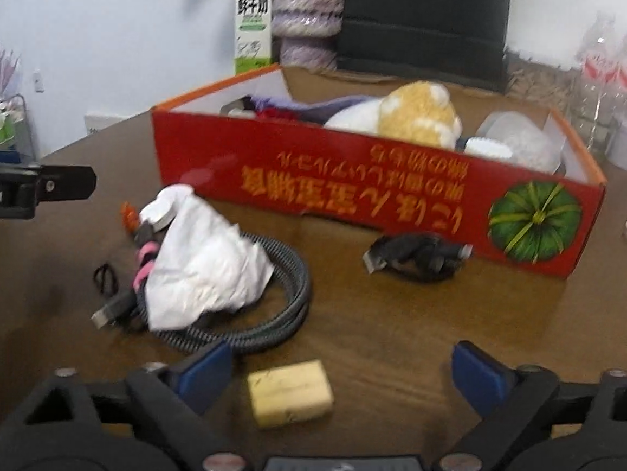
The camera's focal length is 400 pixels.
**Question:** Gust hitting the black clip on its outward-facing side: would it move right or left in the photo?
[a] right [b] left
**Answer:** b

**Question:** If you guide a person facing the camera toward the black clip by clock directions, with 12 straight ahead, is it closer to 9 o'clock or 3 o'clock?
[a] 3 o'clock [b] 9 o'clock
**Answer:** b

**Question:** Suppose a depth-based mist overlay is applied to the picture. Which of the black clip or the yellow block at (291,392) would be hidden less by the mist?
[a] the black clip [b] the yellow block
**Answer:** b

**Question:** Considering only the black clip and the yellow block at (291,392), is the yellow block at (291,392) in the foreground or the background?
[a] the background [b] the foreground
**Answer:** b

